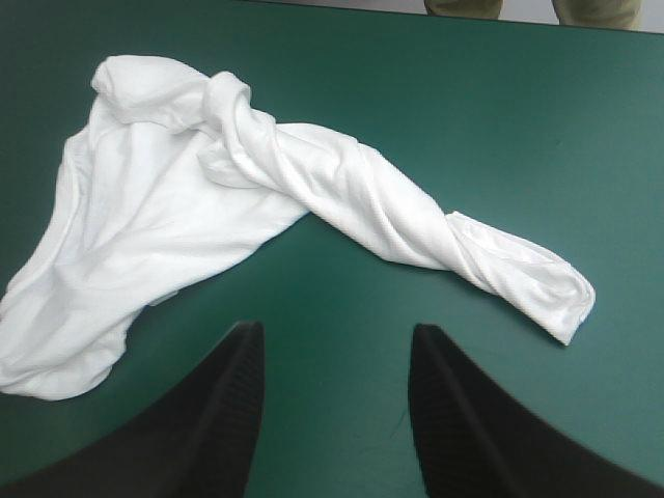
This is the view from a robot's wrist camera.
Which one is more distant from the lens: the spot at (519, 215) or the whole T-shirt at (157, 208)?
whole T-shirt at (157, 208)
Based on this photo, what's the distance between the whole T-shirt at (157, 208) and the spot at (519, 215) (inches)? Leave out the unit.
13.1
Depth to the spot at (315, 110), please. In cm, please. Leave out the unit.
53.0
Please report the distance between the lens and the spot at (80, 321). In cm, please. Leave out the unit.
46.4
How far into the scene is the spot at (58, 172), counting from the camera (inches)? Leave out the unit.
21.9
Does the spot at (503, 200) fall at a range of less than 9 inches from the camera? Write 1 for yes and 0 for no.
0
